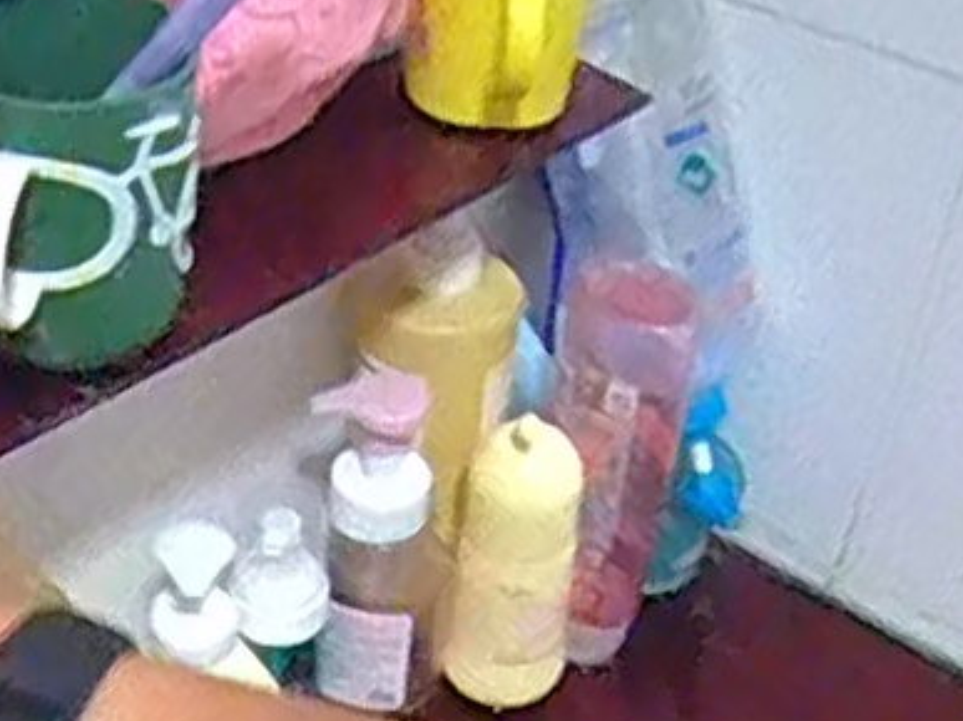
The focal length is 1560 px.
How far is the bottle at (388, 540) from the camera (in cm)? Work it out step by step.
Opposite edges: (377, 365), (379, 713)
Real size: about 16.3 cm
Apparent size = sqrt((379 - 377)^2 + (713 - 365)^2) = 348 px
Distance = focal length * real size / apparent size = 1560 * 16.3 / 348 = 73.1 cm
